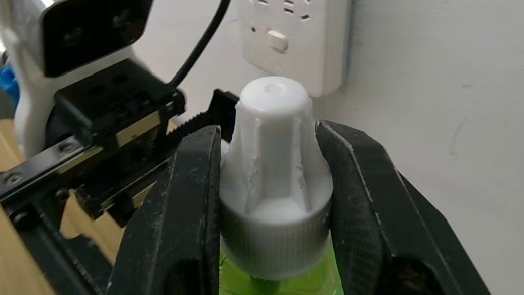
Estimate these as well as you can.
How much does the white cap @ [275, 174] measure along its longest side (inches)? About 1.7 inches.
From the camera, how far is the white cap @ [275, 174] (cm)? Around 8.1 centimeters.
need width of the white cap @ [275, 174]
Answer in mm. Looks like 24 millimeters.
